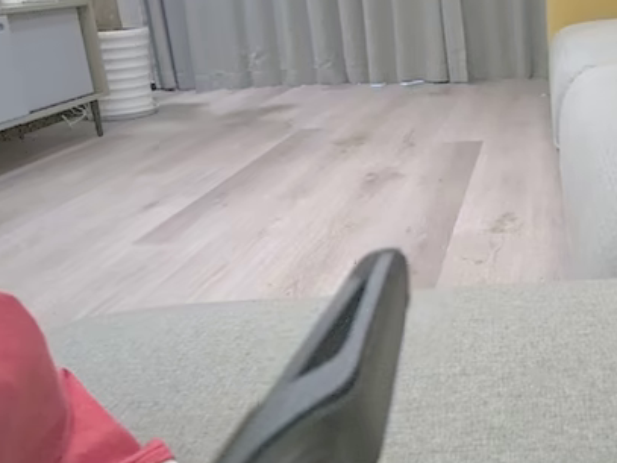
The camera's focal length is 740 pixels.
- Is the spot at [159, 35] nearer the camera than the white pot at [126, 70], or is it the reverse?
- That would be the white pot at [126, 70].
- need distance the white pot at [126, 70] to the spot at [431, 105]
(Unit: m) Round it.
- Estimated: 1.25 m.
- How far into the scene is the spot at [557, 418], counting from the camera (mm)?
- Roughly 324 mm from the viewpoint.
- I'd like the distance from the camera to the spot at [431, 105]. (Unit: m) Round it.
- Somewhere near 3.18 m.
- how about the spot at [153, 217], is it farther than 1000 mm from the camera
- yes
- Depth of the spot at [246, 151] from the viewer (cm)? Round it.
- The camera is 267 cm from the spot at [246, 151].
